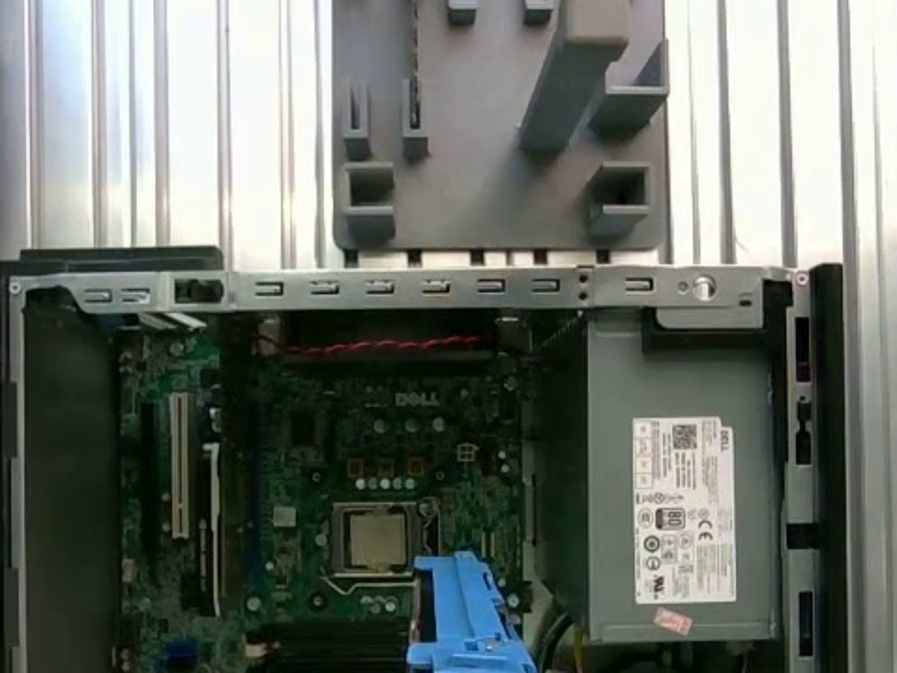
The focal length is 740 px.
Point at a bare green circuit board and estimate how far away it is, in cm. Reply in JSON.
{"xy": [287, 482], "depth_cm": 44.8}
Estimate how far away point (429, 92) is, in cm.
45.8
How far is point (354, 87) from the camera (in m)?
0.453
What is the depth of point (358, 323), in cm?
30.6
